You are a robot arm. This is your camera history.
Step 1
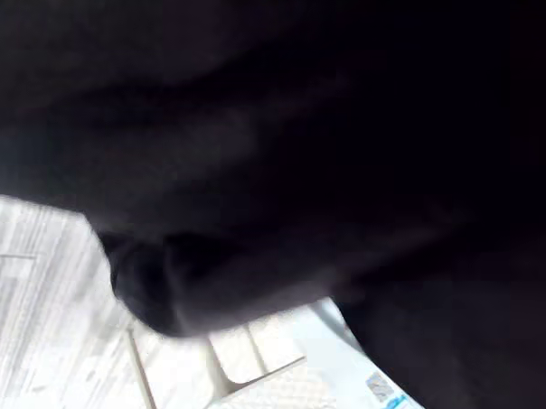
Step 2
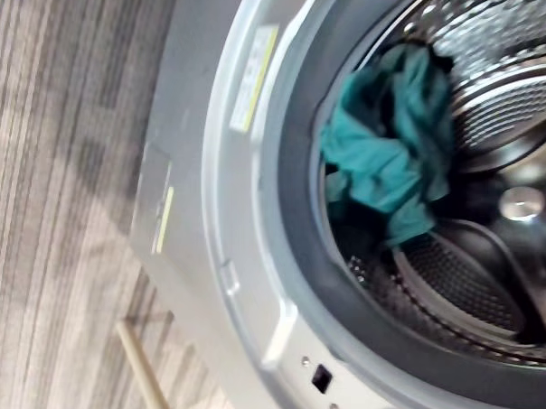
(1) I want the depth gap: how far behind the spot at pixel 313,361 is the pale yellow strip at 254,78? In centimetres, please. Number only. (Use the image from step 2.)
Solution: 5.2
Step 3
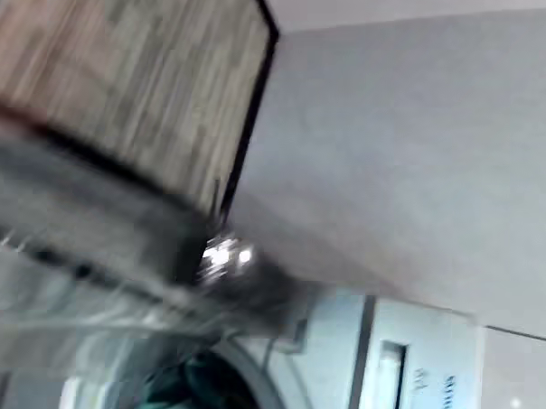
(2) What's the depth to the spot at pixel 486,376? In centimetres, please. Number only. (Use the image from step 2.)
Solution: 16.1
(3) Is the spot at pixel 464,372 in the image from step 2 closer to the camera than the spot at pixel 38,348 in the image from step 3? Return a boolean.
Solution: false
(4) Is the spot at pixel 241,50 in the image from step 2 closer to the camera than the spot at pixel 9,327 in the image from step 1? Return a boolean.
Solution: true
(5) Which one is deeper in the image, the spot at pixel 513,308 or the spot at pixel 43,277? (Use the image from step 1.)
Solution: spot at pixel 43,277
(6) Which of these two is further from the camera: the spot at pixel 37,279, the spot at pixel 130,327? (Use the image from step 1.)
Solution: spot at pixel 130,327
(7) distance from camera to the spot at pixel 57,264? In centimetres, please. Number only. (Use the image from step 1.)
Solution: 76.1
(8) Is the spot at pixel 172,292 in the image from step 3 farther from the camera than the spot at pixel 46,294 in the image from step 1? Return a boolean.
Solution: false
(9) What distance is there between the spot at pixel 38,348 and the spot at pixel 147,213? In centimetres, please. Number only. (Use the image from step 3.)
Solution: 8.4
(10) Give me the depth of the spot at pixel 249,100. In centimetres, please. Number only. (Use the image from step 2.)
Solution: 26.3
